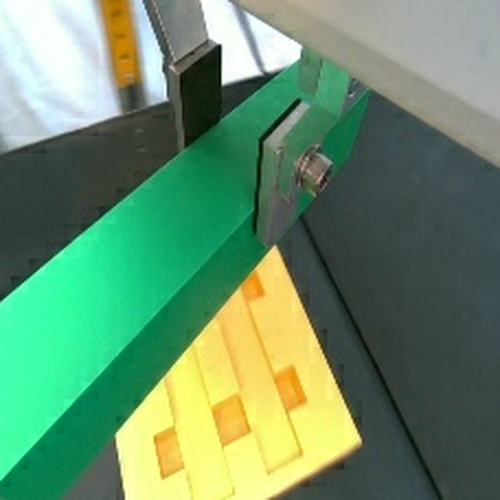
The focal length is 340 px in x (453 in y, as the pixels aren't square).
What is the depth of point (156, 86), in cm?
45.9
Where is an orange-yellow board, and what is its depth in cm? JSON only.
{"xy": [253, 408], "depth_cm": 36.1}
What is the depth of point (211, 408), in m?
0.356
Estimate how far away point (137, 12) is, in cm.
41.8
